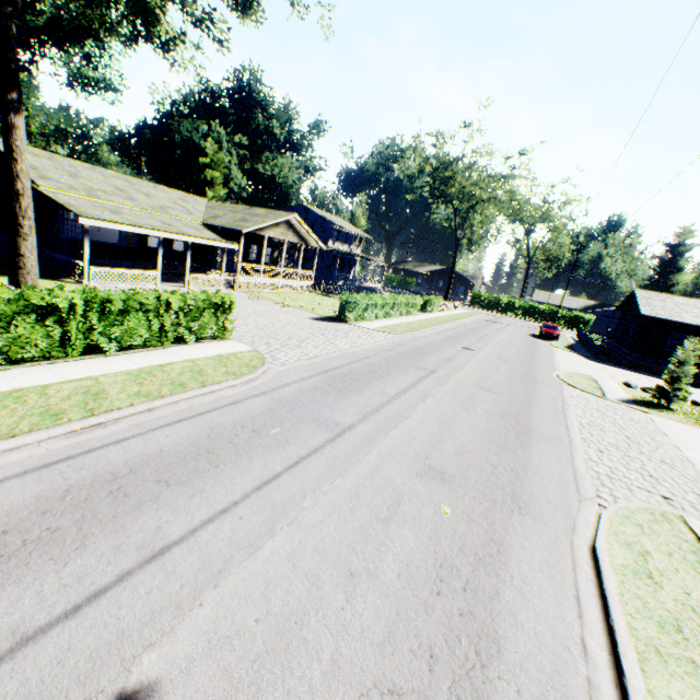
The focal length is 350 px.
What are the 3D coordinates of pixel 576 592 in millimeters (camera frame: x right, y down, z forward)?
(3366, 3593, 5191)

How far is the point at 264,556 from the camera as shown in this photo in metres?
4.70

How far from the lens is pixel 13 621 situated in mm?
3420

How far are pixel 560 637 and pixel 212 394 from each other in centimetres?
817

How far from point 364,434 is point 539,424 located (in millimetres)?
6705

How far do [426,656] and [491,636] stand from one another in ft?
3.18

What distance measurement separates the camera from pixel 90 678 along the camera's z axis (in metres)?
3.12

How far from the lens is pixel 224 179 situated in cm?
5400

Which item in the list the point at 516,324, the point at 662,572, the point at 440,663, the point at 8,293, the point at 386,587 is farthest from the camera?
the point at 516,324

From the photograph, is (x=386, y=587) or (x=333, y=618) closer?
(x=333, y=618)

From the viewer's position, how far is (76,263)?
1830cm

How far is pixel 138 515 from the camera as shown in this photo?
4.93 meters

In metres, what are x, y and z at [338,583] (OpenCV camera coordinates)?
(-0.15, 3.02, 4.52)

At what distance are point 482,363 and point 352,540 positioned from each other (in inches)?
623

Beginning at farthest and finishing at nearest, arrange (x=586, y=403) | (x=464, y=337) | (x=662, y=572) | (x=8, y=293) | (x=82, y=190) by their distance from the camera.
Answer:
(x=464, y=337) > (x=82, y=190) > (x=586, y=403) > (x=8, y=293) > (x=662, y=572)

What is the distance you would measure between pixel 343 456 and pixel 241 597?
11.8ft

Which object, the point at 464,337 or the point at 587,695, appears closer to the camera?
the point at 587,695

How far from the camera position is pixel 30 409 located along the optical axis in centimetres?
666

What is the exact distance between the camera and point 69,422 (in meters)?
6.51

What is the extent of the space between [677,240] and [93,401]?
4079 inches

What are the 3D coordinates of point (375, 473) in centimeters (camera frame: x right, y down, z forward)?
(52, 249, 709)

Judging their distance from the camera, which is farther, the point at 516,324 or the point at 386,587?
the point at 516,324

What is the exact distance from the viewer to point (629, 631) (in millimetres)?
4582
